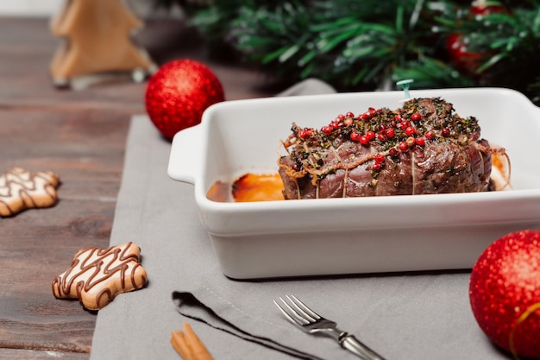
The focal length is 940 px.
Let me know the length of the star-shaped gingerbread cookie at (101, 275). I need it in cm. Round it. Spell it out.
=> Seven centimetres.
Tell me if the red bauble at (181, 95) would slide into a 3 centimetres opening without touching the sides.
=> No.
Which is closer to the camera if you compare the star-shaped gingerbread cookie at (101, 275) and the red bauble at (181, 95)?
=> The star-shaped gingerbread cookie.
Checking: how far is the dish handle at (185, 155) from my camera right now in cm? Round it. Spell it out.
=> Seventy-one centimetres.
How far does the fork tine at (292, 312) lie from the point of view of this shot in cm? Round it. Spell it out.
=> Sixty-six centimetres.
